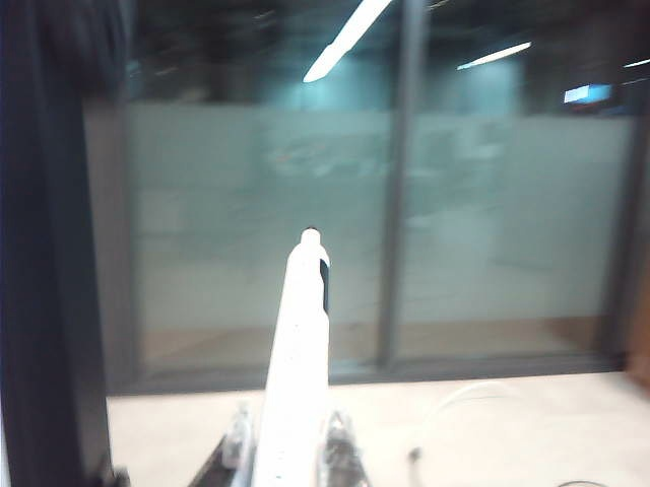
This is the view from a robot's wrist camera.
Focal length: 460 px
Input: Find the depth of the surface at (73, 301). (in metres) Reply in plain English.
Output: Along the camera's viewing axis, the surface at (73, 301) is 0.198 metres out.
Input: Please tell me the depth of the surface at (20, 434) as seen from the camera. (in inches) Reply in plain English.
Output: In camera coordinates, the surface at (20, 434) has a depth of 7.5 inches.
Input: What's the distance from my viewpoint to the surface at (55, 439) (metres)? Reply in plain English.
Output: The surface at (55, 439) is at a depth of 0.195 metres.
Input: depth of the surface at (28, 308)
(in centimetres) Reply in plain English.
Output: The camera sees the surface at (28, 308) at a depth of 18.7 centimetres.
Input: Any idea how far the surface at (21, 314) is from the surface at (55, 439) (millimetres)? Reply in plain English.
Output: The actual distance between the surface at (21, 314) and the surface at (55, 439) is close to 56 millimetres.
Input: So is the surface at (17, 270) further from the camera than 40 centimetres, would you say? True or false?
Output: false
